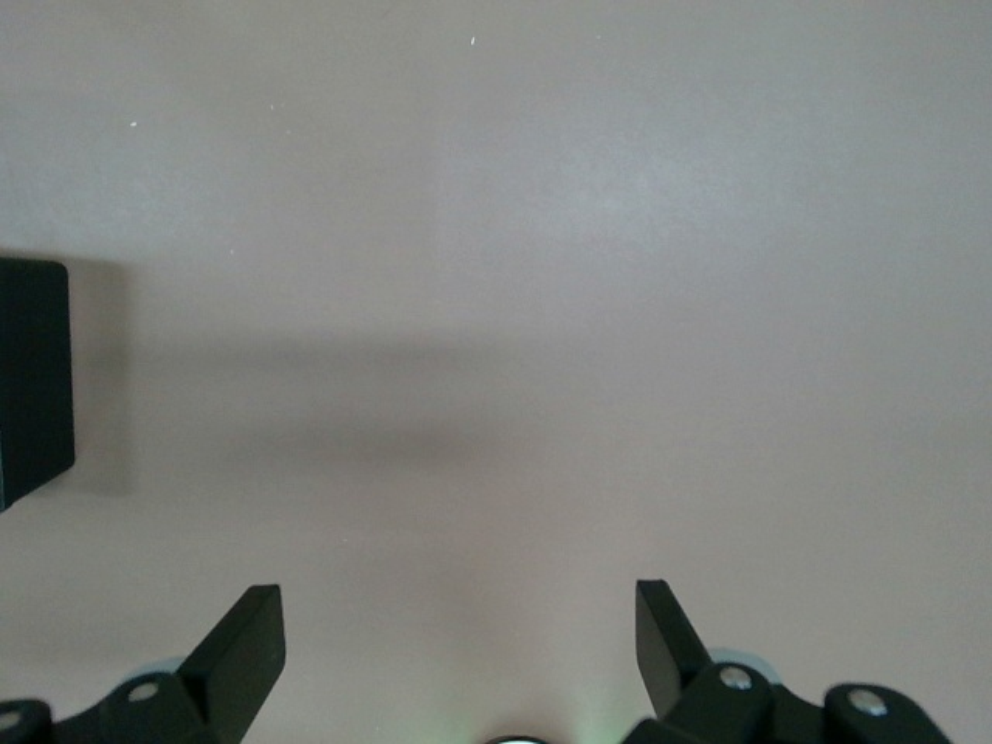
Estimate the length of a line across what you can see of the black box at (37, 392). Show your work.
True size ≈ 21.8 cm
Edges: (37, 261), (37, 487)
Apparent size = 487 - 261 = 226 px
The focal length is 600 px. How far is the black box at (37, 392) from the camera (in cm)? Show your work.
Distance = focal length · true size / apparent size = 600 · 21.8 / 226 = 57.9 cm
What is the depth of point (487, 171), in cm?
56.4
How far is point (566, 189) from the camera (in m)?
0.564
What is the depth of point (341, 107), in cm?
55.9
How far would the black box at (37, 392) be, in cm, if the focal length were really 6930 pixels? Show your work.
Distance = focal length · true size / apparent size = 6930 · 21.8 / 226 = 668.5 cm
